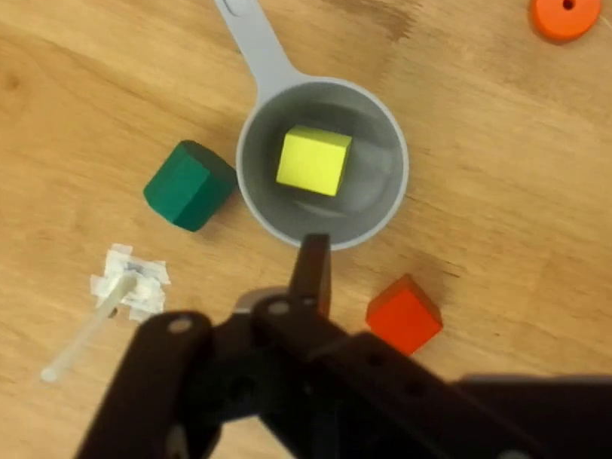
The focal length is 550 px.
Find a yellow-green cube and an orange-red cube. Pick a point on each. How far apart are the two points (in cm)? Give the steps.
Yellow-green cube: at (312, 160), depth ≈ 29.9 cm
Orange-red cube: at (405, 316), depth ≈ 30.9 cm
Offset across the image ≈ 10.0 cm
Depth offset = 30.9 − 29.9 = 1.0 cm
Total distance = √(offset across the image² + depth offset²) = √(10.0² + 1.0²) = 10.0 cm
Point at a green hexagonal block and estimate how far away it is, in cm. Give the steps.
Location: (189, 185)
Edge pixels: (166, 219), (216, 154)
Size in pixels = √((216 − 166)² + (219 − 154)²) = 82 px
Real size ≈ 4.6 cm
Depth = focal length × real size / size in pixels = 550 × 4.6 / 82 = 30.9 cm
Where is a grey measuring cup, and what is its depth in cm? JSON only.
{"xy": [371, 193], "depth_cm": 32.8}
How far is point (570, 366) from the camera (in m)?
0.341
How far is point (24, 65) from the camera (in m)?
0.331
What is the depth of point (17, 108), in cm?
33.4
